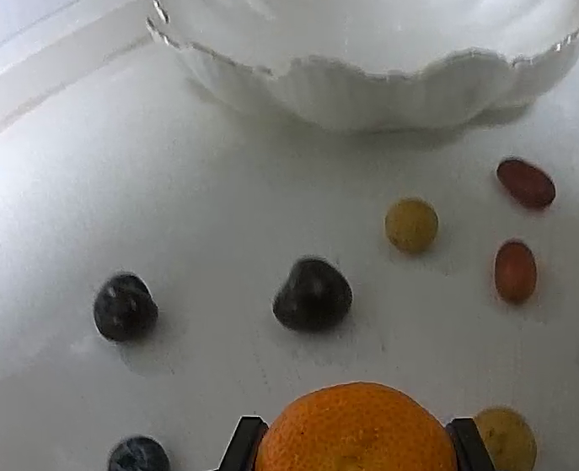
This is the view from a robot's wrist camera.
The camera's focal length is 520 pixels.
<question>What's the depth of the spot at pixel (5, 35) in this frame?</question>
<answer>36.0 centimetres</answer>
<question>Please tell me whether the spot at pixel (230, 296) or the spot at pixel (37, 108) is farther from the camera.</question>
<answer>the spot at pixel (37, 108)</answer>
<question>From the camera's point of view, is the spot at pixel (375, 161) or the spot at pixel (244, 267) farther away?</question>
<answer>the spot at pixel (375, 161)</answer>
